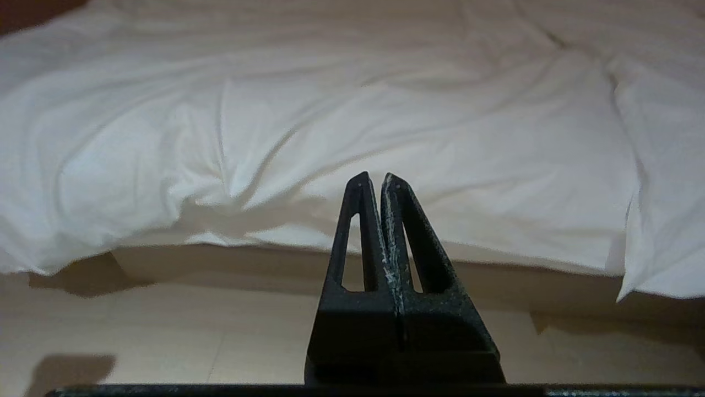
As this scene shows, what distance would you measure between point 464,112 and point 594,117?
22.8 centimetres

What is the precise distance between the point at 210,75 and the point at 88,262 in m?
0.82

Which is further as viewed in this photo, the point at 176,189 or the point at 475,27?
the point at 475,27

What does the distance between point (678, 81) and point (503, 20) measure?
50.6cm

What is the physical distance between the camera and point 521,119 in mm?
577

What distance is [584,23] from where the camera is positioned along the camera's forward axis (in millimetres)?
916

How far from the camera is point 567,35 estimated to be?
2.824ft

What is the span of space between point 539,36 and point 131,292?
130.8 cm

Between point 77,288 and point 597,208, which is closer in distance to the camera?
point 597,208

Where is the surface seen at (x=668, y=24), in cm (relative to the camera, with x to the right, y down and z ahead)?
(80.2, -44.9, 90.1)

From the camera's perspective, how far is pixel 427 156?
22.01 inches

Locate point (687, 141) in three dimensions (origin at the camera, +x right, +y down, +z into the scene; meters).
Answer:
(0.536, -0.095, 0.567)

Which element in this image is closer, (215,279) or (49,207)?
(49,207)

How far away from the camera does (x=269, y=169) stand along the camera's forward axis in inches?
22.88

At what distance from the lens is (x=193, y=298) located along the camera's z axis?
3.298ft

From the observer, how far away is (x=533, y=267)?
83.9 centimetres

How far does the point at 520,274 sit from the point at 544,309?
0.21m

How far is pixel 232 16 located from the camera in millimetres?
937

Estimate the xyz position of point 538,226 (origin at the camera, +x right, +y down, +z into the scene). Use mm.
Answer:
(306, 44, 587)

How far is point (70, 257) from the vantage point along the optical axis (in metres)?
0.70

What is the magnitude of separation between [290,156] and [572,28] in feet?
2.67
